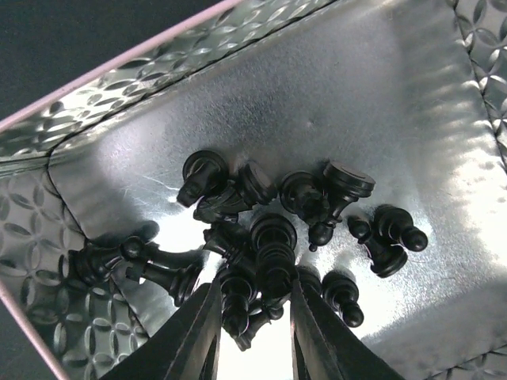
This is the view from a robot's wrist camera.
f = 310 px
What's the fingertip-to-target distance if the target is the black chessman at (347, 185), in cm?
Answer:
5.2
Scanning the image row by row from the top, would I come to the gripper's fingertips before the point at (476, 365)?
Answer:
yes
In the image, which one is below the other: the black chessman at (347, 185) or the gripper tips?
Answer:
the gripper tips
